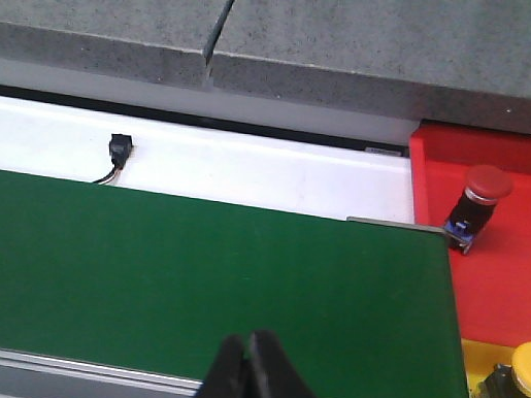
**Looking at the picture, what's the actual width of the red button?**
3.5 centimetres.

